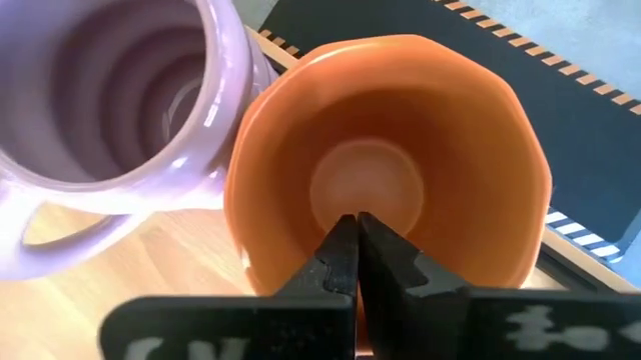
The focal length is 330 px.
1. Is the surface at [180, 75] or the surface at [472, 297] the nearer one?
The surface at [472, 297]
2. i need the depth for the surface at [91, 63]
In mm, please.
132 millimeters
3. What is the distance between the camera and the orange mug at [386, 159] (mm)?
146 millimeters
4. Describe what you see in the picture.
An empty orange cup or bowl sits beside an empty light purple mug on a wooden surface, with a dark panel edged by striped markings behind them and black gripper fingers in the foreground.
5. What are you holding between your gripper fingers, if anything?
Nothing
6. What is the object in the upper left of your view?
It is a light purple mug with a handle.
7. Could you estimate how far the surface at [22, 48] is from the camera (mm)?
108 millimeters
